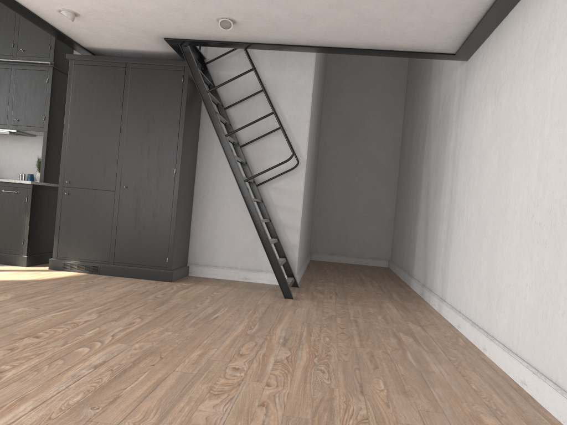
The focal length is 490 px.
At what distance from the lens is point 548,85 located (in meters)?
2.79

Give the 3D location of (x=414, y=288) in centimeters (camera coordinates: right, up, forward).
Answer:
(168, -92, 629)

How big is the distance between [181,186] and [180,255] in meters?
0.79

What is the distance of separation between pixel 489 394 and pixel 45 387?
2.16m

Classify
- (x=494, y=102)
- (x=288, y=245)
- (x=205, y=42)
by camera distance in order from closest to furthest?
(x=494, y=102) → (x=205, y=42) → (x=288, y=245)

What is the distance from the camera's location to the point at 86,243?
5.36 meters

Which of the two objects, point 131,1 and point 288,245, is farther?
point 288,245

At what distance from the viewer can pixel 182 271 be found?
18.3 ft

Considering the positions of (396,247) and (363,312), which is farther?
(396,247)

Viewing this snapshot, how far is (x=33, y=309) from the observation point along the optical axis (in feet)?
11.6

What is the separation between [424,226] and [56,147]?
15.0 ft

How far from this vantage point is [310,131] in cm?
596

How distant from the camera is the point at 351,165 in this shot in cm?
922

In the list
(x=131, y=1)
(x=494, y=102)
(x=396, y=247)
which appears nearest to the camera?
(x=494, y=102)

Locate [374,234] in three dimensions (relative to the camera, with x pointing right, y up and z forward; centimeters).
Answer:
(169, -33, 918)

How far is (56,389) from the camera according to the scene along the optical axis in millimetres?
2128

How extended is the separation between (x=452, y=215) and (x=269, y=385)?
118 inches

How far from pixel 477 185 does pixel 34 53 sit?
16.4 feet

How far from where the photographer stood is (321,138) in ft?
30.4

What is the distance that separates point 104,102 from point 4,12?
5.65ft

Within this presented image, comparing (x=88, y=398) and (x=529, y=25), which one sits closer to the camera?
(x=88, y=398)

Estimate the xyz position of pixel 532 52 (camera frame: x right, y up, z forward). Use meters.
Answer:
(1.56, 1.02, 3.07)

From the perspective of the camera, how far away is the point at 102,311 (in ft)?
11.9
